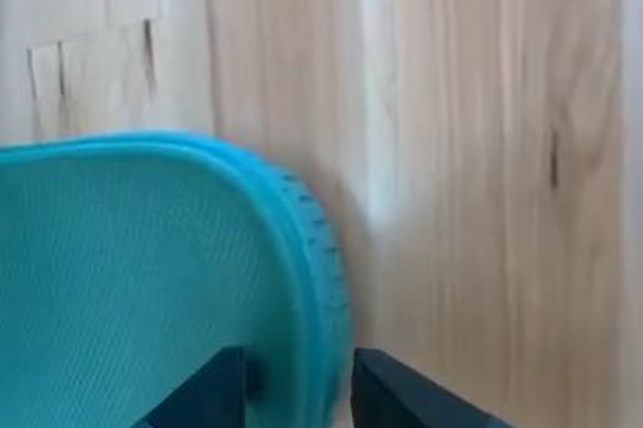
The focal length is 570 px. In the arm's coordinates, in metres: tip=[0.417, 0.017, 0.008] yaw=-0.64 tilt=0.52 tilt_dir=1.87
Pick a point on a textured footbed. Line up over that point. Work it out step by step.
Textured footbed: at (41, 272)
Where the gripper would land: (302, 374)
Gap right in the picture ≈ -0.062 m
Gap up in the picture ≈ 0.018 m
Picture right, in the arm's axes = (cos(yaw), sin(yaw)) = (cos(-0.64), sin(-0.64)) = (0.802, -0.597)
Picture up, in the arm's axes = (-sin(yaw), cos(yaw)) = (0.597, 0.802)
Move = gap right × picture right + gap up × picture up = -0.062 × (0.802, -0.597) + 0.018 × (0.597, 0.802) = (-0.039, 0.051) m
Goal = tip + move = (0.417, 0.017) + (-0.039, 0.051) = (0.378, 0.068) m
Length of the move = √((-0.039)² + 0.051²) = 0.064 m
Already lined up (within 0.02 m)? 0.064 ≥ 0.02, so no
